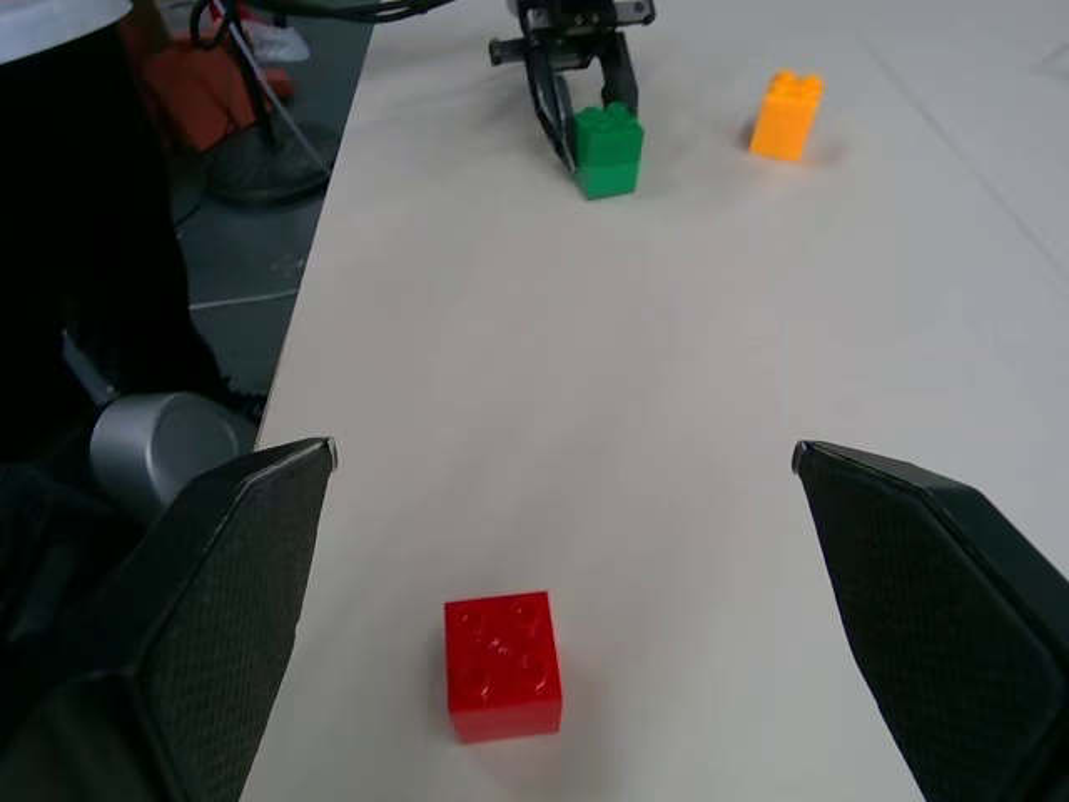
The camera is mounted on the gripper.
[request] Tell me the width of the red cube at (503, 664) in the real world. (in millimetres)
[reply] 29 mm
